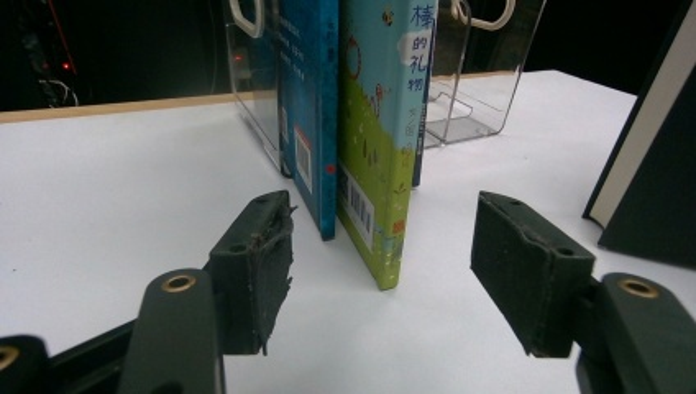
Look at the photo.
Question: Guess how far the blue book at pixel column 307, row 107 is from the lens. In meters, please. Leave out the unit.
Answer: 0.227

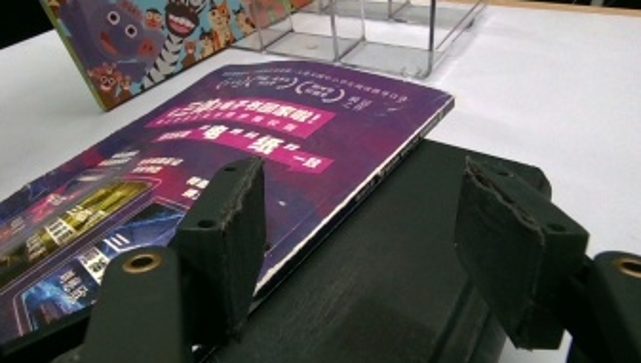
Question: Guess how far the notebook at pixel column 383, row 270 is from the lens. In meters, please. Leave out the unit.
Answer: 0.135

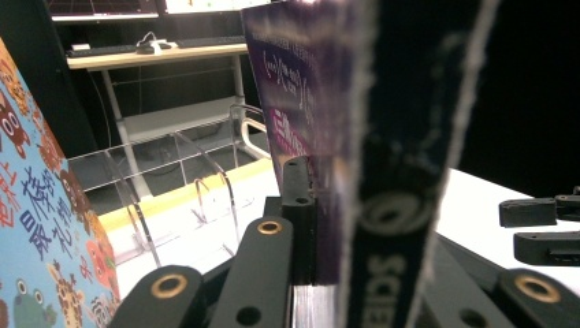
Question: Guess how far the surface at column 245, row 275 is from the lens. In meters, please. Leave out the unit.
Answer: 0.061

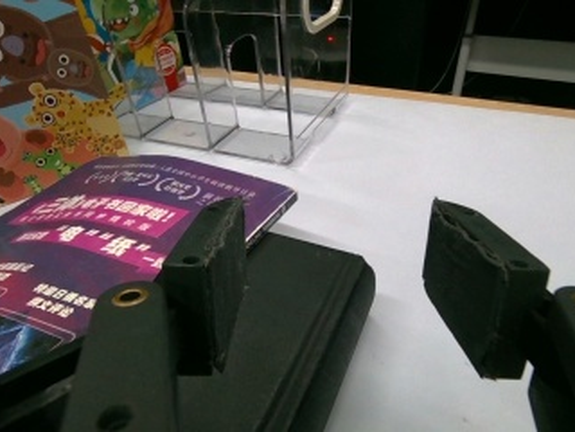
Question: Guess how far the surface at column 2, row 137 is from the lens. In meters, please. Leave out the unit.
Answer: 0.286

